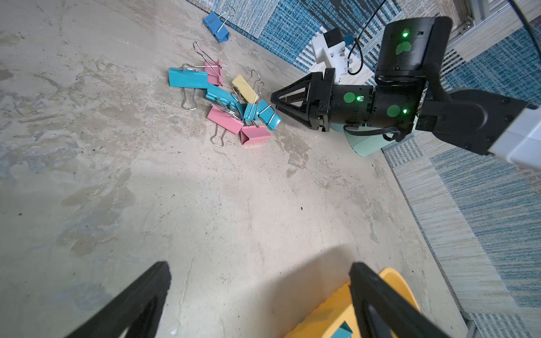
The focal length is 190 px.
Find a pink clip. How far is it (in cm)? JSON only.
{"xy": [254, 134], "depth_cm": 29.3}
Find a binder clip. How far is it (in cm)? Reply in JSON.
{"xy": [211, 21], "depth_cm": 36.2}
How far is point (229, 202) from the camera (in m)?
0.24
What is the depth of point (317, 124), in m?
0.29
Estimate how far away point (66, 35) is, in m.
0.21
